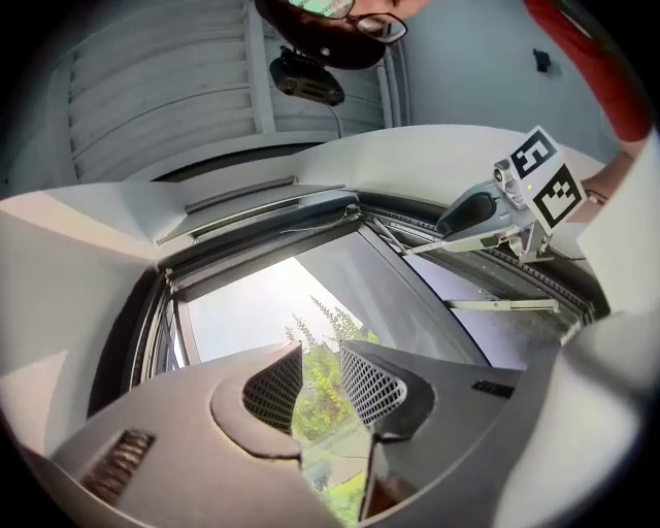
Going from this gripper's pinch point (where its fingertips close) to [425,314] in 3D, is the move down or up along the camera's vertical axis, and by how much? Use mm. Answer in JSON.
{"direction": "down", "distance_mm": 107}

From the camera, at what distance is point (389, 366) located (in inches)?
2.70

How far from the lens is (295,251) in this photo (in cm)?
48.7

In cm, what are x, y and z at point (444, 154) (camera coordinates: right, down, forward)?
(30.4, -28.9, 29.9)

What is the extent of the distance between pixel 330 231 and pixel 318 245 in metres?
0.07

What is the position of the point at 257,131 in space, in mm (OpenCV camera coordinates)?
(-561, -1054, 946)

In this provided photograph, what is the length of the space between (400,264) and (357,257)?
153mm

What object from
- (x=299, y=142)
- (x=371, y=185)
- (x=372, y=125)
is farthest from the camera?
(x=372, y=125)

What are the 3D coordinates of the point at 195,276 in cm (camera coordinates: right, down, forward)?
(-35.5, 3.3, 34.3)

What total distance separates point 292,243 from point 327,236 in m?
0.13

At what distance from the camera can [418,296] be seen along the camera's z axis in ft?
1.55

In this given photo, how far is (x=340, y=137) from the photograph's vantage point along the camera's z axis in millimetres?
1200

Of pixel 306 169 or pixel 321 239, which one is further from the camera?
pixel 306 169

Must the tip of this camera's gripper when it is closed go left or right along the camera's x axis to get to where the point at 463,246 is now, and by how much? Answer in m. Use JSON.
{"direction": "right", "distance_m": 0.170}

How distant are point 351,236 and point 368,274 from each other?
0.16m

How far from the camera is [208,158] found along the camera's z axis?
754mm

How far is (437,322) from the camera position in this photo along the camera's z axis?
16.81 inches

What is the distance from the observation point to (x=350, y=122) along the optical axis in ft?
3.99

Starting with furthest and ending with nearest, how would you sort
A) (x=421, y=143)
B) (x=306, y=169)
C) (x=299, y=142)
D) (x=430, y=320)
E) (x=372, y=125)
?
(x=372, y=125), (x=299, y=142), (x=306, y=169), (x=430, y=320), (x=421, y=143)

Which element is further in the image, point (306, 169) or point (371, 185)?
point (306, 169)

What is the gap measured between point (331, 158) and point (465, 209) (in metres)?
0.67

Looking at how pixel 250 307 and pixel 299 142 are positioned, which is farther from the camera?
pixel 299 142

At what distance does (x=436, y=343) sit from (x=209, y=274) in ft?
2.28

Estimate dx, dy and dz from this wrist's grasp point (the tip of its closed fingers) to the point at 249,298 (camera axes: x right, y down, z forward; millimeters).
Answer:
(-229, 41, 292)

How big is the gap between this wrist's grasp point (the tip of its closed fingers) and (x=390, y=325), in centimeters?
43.5

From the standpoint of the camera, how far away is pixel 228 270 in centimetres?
39.2

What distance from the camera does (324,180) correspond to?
0.78m
